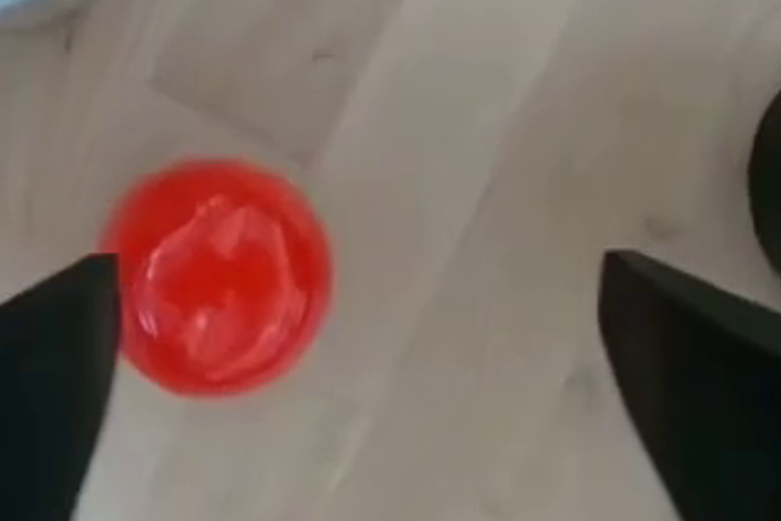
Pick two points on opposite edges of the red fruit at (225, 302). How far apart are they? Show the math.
Real size ≈ 5.0 cm
Edge pixels: (203, 160), (240, 390)
Size in the image = √((240 - 203)² + (390 - 160)²) = 233 px
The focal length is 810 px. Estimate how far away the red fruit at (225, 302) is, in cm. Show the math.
Distance from the camera = focal length × real size / size in the image = 810 × 5.0 / 233 = 17.4 cm
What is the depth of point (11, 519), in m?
0.074
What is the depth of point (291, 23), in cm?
20.4
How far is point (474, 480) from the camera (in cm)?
21.1
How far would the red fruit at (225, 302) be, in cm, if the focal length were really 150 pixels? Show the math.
Distance from the camera = focal length × real size / size in the image = 150 × 5.0 / 233 = 3.2 cm
